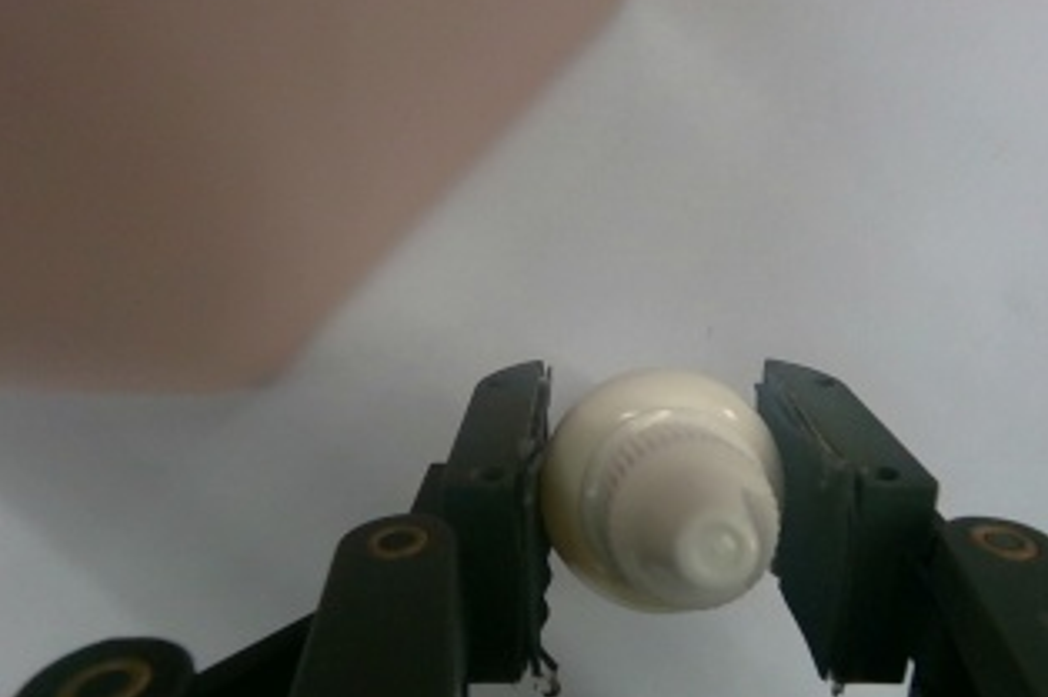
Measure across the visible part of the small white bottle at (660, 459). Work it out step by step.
Real size ≈ 2.7 cm
Endpoints: (660, 371), (660, 608)
Size in the image = 608 − 371 = 237 px
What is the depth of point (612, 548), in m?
0.076
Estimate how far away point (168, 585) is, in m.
0.156
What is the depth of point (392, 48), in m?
0.166
